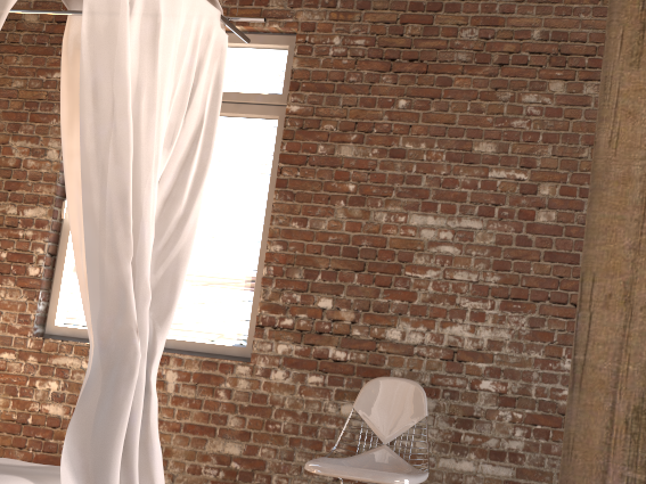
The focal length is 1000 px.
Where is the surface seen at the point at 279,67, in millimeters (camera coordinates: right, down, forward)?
(-234, -957, 5602)

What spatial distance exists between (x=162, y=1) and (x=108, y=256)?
2.62ft

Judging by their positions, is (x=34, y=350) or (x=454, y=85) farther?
(x=34, y=350)

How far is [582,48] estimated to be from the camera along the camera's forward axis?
497 cm

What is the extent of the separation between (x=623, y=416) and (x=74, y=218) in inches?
83.3

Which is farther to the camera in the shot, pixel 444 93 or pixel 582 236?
pixel 444 93

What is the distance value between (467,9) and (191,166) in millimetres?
2320

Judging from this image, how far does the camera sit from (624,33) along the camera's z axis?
89.9 inches

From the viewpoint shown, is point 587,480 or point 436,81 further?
point 436,81

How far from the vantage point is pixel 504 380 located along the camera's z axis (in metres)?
4.85

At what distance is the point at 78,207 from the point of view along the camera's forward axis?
360 cm

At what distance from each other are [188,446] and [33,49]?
247 cm

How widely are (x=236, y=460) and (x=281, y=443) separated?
0.26 meters

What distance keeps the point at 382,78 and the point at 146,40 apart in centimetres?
232

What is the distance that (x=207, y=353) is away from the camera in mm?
5485

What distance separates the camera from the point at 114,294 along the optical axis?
3.19 m

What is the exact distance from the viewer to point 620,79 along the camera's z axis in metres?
2.27

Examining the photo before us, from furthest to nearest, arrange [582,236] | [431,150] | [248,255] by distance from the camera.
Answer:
[248,255], [431,150], [582,236]

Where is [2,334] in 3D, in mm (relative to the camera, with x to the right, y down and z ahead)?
(-1751, 512, 5794)

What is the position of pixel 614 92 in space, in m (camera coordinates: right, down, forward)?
(0.67, -0.35, 2.27)

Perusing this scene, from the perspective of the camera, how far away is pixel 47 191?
5844 mm

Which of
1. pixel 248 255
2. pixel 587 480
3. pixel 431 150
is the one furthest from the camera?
pixel 248 255

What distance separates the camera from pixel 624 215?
2.22 metres
